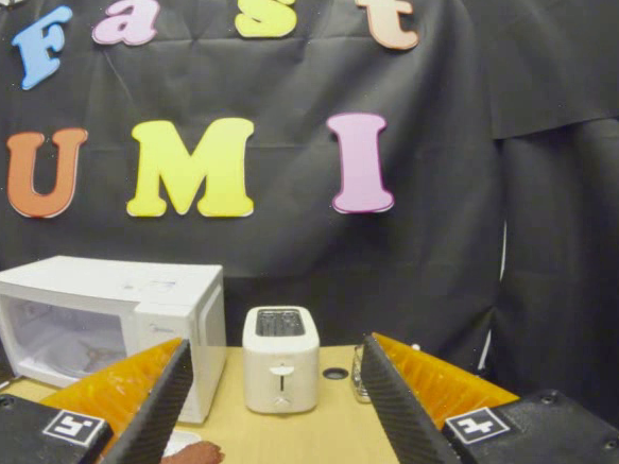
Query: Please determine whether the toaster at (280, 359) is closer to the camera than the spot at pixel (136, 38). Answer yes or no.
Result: yes
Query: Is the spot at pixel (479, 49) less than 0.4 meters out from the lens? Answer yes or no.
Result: no
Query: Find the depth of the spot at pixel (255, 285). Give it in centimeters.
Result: I'd say 90.5 centimeters.
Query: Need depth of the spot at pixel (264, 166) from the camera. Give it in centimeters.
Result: 89.1 centimeters.
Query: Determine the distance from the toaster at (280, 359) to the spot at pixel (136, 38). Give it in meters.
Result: My estimate is 1.086 meters.
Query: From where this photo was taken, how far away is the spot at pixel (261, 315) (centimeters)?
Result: 65.8 centimeters, roughly.
